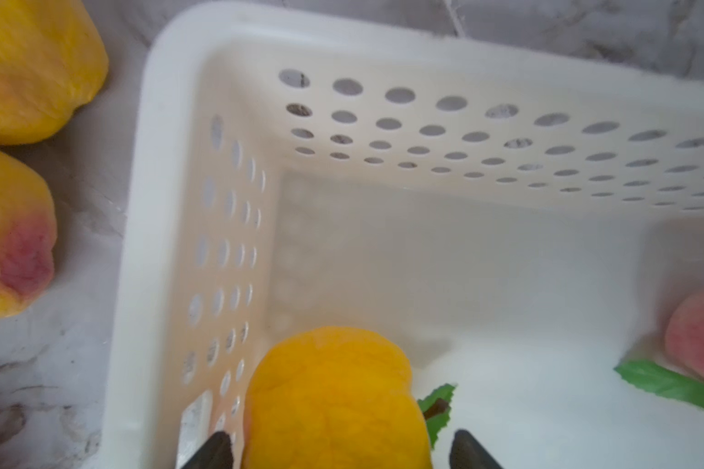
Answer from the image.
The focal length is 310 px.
Which edge of the leaf at pixel column 642, row 374, right or left as the camera sees it, should a person grab to hold it at the end farthest from the gripper?
Answer:
right
Relative to the leaf at pixel column 642, row 374, does the gripper go away from or toward it when sliding slightly left in the camera's view?
Answer:
away from
Would taping a card over the right half of the image leave the white basket at pixel column 618, row 172 mostly uncovered?
Answer:
no
